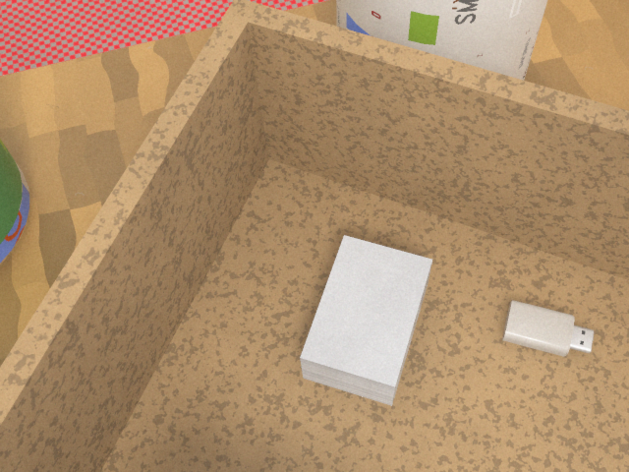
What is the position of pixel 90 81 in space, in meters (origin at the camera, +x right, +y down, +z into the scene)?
(-0.092, -0.064, 0.325)

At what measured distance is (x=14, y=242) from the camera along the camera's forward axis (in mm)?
283

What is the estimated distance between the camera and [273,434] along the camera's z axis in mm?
248

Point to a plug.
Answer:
[545,329]

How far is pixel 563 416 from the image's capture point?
247mm

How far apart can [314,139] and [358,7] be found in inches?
1.82

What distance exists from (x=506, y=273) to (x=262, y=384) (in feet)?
0.30

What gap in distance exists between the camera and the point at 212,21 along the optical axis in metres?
1.30

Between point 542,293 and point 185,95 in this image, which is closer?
point 185,95

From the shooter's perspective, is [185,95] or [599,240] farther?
[599,240]

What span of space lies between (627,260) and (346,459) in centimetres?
11.2

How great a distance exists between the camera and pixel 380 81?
234 mm

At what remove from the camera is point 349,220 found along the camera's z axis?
0.28 meters

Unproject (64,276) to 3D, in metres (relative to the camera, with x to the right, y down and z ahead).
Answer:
(-0.062, 0.010, 0.197)

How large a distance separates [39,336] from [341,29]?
0.12 metres

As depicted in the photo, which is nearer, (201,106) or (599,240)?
(201,106)

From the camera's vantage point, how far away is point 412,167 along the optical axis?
26.5 cm

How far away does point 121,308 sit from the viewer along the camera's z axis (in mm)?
219
